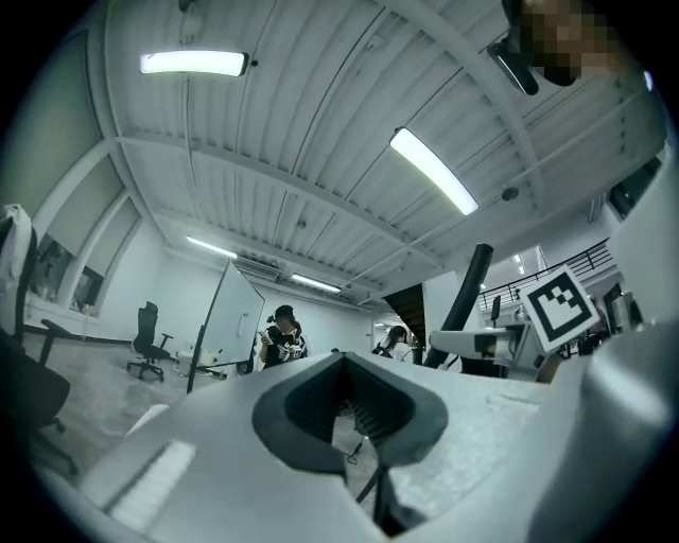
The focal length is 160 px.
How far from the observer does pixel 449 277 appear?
9.195 ft

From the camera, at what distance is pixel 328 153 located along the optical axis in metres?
1.413

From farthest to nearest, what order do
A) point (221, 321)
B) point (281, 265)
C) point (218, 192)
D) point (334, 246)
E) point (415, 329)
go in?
point (415, 329) → point (281, 265) → point (334, 246) → point (218, 192) → point (221, 321)

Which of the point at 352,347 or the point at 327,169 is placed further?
the point at 352,347

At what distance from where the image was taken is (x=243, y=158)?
1.391m

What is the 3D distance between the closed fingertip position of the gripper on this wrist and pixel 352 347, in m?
4.848

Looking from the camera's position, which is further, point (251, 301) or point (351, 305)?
point (351, 305)

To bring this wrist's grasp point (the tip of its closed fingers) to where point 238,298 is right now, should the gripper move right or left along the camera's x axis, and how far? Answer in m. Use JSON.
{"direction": "left", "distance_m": 1.012}

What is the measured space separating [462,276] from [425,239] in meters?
0.846

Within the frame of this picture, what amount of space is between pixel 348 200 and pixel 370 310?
139.81 inches

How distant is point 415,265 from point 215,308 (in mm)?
3279

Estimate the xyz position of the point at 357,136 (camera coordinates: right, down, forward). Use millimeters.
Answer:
(140, -1270, 1229)

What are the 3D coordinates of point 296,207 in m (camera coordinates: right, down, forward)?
(-0.645, -0.912, 2.126)

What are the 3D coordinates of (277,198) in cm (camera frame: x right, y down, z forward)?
(-89.2, -100.6, 200.6)

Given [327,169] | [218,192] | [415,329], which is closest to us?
[327,169]

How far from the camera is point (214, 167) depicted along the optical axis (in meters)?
1.509

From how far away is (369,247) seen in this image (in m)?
2.787

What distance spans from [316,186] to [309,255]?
5.465ft

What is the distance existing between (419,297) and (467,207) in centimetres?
269.2

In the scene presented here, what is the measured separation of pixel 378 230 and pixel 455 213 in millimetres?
1106

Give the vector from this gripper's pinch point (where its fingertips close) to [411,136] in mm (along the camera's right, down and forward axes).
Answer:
(503, -1057, 806)

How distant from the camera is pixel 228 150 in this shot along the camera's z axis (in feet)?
4.367

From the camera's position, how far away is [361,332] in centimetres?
469.8

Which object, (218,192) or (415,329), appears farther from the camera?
(415,329)

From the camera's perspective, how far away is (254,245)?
284.2 centimetres

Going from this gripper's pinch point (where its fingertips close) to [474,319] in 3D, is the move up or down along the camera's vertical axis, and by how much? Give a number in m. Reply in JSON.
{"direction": "down", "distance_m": 0.633}

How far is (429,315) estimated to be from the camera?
2829 millimetres
